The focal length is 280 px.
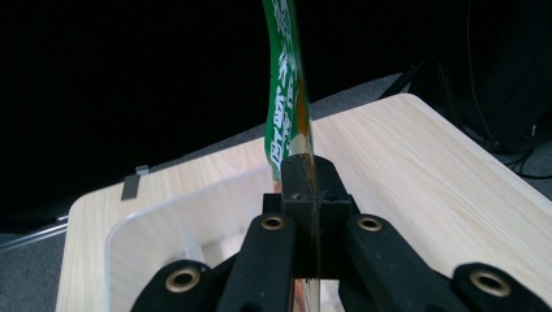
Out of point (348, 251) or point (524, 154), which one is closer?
point (348, 251)

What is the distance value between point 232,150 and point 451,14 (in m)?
1.105

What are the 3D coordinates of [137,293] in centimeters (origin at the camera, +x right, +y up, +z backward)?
(-13.9, -13.8, -28.1)

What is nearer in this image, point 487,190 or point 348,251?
point 348,251

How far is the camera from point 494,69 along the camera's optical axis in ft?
3.633

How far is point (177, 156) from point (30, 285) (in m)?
0.650

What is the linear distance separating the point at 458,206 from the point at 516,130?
1.056m

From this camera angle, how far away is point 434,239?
338mm

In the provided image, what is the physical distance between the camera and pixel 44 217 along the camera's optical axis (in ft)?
3.714

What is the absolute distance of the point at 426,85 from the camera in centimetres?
131.4

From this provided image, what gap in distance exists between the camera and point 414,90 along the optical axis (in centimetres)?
135.9

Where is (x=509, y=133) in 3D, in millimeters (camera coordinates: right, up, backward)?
(951, 93, -1141)

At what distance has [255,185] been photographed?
0.321m

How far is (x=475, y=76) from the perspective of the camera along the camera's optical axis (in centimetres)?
117.6

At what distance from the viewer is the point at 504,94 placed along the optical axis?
1108mm

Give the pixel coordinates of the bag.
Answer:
(287, 98)

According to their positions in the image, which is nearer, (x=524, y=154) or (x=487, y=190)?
(x=487, y=190)

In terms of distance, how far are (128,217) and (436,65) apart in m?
1.347
